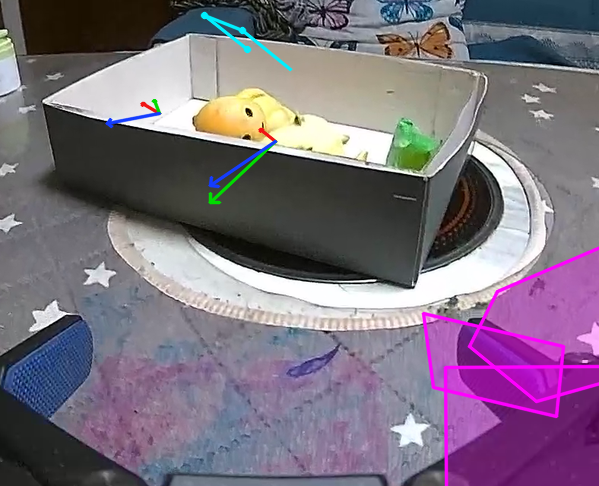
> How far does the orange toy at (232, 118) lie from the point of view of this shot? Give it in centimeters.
Around 35.8 centimeters.
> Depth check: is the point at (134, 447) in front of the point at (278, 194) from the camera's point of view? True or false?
True.
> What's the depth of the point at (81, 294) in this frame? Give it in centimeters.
Around 30.4 centimeters.
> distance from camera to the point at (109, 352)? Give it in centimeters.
Around 26.6 centimeters.
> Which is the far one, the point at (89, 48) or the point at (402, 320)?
The point at (89, 48).
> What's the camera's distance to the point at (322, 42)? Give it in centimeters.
Around 162.1 centimeters.
